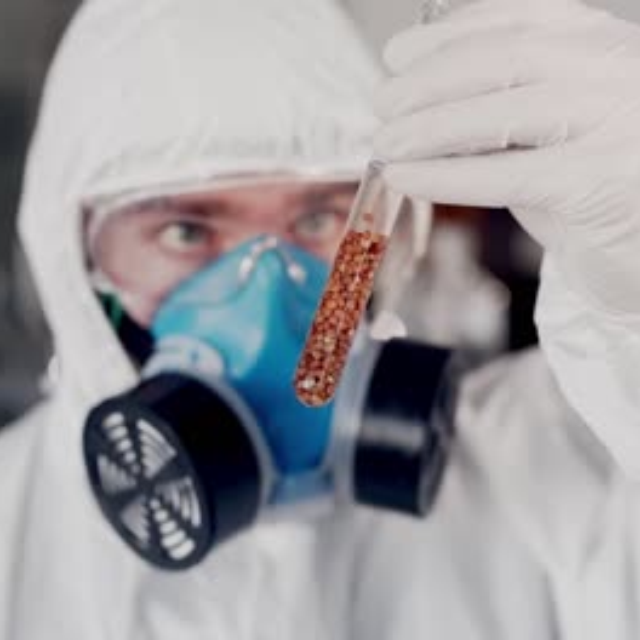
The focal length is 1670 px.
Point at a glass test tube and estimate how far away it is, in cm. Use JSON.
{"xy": [345, 289], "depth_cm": 59.8}
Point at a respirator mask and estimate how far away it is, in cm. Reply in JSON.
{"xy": [253, 415], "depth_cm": 73.1}
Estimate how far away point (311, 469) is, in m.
0.743
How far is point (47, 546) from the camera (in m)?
0.753
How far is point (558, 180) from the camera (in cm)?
57.6
